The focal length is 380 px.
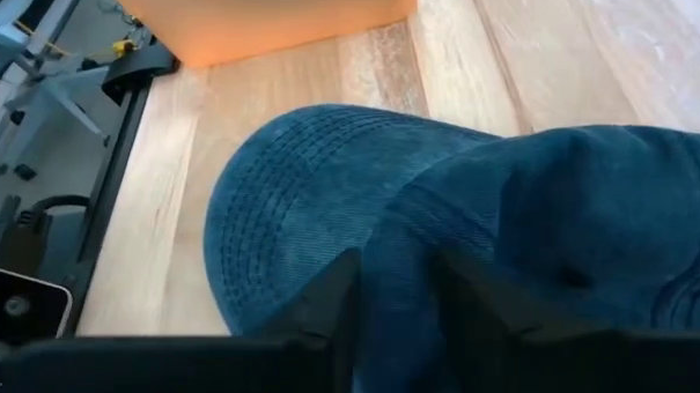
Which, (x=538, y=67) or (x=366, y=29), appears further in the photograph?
(x=366, y=29)

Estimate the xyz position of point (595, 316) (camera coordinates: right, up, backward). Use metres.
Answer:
(0.066, -0.032, -0.099)

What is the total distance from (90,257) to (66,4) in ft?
9.076

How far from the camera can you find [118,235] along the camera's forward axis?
8.06 inches

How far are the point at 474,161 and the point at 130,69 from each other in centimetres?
26.4

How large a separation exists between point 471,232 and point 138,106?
248 mm

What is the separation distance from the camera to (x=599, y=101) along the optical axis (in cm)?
18.1

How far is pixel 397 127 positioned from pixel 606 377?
0.106 meters

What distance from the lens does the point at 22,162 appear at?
1593 millimetres

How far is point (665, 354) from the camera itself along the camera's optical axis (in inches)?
1.32

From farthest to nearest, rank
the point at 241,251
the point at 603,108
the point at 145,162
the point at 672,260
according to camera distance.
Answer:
the point at 145,162 > the point at 603,108 > the point at 241,251 > the point at 672,260

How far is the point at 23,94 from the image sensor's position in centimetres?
174.0

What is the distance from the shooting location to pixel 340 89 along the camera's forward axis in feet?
0.736

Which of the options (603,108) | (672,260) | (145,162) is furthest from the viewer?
(145,162)

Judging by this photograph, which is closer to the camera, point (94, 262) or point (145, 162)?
point (94, 262)

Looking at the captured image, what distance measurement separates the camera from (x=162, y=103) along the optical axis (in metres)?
0.254

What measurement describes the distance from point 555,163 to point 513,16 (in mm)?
164

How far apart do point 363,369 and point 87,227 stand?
0.192 metres

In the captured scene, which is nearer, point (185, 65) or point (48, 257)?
point (48, 257)

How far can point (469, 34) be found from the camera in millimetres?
224

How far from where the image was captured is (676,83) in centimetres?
17.7

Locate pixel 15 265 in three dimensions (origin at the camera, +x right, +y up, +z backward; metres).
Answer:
(-0.145, -0.030, -0.164)

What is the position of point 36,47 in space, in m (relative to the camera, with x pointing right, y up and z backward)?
(-1.564, 0.742, -1.883)
